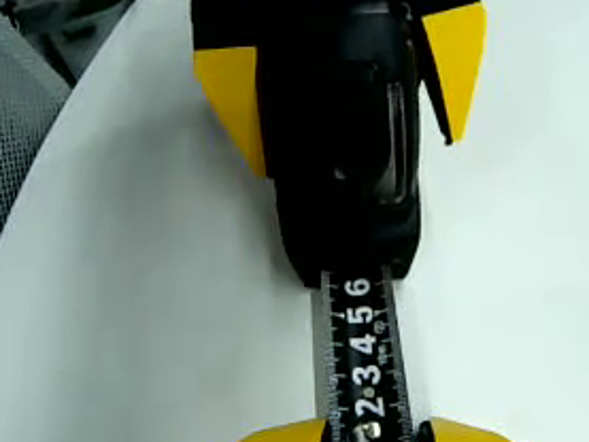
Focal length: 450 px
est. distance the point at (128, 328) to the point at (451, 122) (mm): 142
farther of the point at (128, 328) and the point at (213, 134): point at (213, 134)
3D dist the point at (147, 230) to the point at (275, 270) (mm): 65
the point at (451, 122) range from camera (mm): 141
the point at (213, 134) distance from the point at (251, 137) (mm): 86
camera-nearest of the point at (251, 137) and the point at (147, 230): point at (251, 137)
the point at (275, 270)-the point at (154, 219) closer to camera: point at (275, 270)
